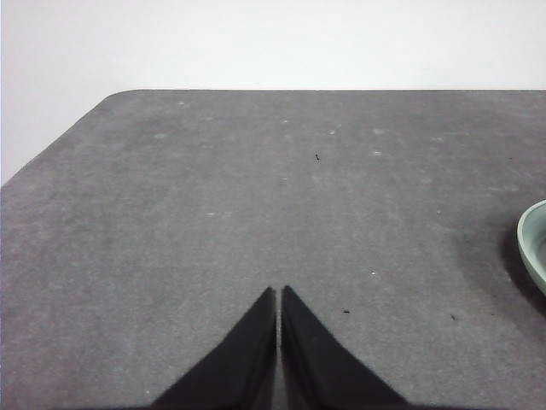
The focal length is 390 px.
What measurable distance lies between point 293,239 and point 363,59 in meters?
0.46

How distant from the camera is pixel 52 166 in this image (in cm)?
44.8

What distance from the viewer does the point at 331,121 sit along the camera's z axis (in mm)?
576

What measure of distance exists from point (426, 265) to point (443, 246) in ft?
0.10

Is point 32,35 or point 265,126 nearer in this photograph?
point 265,126

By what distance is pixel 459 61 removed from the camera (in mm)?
679

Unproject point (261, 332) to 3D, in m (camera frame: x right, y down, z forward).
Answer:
(-0.004, 0.030, 0.092)

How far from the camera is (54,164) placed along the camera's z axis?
1.489 feet

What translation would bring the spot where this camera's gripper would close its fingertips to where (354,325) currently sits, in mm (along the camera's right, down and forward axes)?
(49, 51, 136)

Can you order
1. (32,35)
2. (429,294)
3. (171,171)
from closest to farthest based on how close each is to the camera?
(429,294)
(171,171)
(32,35)

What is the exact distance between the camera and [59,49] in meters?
0.66

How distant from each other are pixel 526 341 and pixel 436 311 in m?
0.06

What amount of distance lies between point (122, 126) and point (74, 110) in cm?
22.4

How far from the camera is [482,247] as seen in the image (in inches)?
13.00

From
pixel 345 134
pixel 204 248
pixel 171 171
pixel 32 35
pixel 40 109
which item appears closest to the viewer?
pixel 204 248

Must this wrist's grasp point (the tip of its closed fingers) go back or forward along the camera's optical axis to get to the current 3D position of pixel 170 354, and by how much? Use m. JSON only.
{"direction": "forward", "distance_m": 0.116}

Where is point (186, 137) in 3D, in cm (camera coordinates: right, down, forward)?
(-12.5, -9.2, 52.3)

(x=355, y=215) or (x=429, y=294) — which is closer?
(x=429, y=294)

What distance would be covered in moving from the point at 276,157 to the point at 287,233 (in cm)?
15.5

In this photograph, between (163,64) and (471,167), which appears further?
(163,64)

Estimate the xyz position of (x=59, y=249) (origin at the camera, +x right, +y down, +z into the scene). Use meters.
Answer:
(-0.182, 0.037, 0.322)

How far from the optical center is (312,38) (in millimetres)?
654

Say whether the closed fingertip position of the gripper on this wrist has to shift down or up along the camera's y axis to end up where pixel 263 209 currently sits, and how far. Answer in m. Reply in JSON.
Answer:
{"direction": "up", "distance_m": 0.026}

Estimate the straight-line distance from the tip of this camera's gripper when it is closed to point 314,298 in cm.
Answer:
16.2

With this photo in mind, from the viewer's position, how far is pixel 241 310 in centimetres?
26.8

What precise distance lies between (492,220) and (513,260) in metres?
0.06

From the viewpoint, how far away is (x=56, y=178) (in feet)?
1.40
